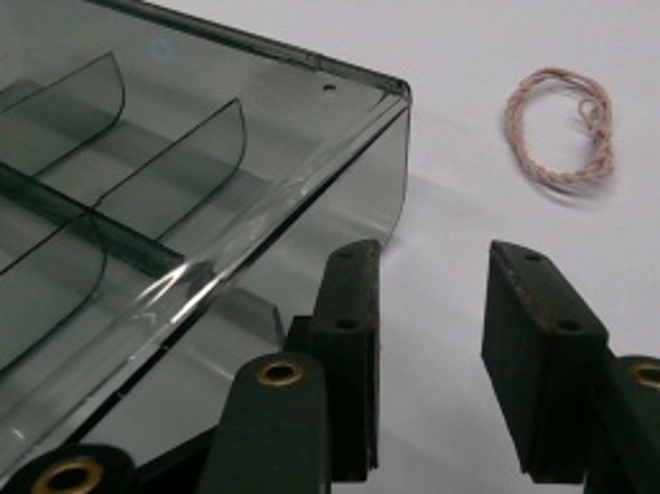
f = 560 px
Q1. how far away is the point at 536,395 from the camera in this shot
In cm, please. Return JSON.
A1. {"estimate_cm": 7.2}

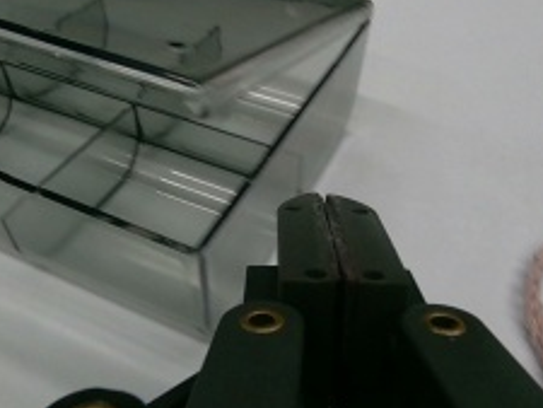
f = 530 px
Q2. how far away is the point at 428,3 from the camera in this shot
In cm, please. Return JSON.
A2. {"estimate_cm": 30.0}

